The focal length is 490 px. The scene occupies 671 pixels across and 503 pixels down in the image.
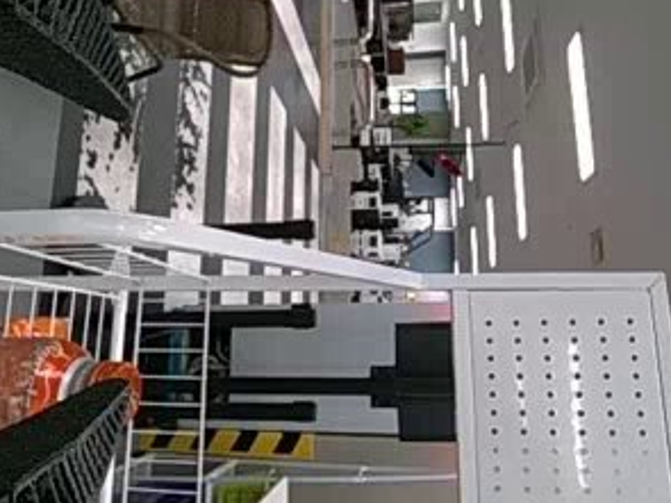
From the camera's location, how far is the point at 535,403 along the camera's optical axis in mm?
440

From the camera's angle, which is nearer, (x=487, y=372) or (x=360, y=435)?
(x=487, y=372)

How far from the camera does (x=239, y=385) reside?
1.410m

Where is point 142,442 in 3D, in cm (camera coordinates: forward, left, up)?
(215.6, 85.2, -84.2)

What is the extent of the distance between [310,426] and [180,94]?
6.209 ft

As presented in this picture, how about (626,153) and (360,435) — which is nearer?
(360,435)

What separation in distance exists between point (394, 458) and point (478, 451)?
5.721 ft

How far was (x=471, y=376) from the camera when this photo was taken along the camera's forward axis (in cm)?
45.2

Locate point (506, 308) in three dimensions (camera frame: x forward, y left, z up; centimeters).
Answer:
(45.9, -15.8, -5.3)

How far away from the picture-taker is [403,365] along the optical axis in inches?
55.13

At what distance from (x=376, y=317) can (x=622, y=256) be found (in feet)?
7.365

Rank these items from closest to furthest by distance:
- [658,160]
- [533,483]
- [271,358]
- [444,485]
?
[533,483] → [444,485] → [271,358] → [658,160]

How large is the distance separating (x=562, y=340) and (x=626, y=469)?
0.117 metres

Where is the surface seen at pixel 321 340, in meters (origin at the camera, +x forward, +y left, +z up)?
(2.192, 0.061, -0.393)

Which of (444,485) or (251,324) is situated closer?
(251,324)

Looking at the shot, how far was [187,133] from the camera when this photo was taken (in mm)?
2793

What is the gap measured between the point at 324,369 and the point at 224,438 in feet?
1.743

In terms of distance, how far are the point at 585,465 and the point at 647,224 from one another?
326.2cm

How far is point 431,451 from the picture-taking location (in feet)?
6.635

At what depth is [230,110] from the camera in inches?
138.14

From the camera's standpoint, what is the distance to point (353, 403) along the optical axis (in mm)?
2111

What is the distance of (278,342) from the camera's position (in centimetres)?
221.3

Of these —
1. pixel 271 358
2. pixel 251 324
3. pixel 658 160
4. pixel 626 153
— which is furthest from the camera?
pixel 626 153
